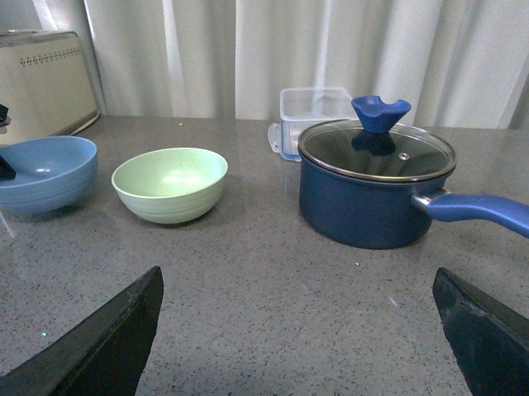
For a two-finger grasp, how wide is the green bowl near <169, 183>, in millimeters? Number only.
121
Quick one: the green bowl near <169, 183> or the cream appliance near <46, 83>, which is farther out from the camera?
cream appliance
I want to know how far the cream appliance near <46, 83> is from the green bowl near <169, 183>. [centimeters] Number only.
33.8
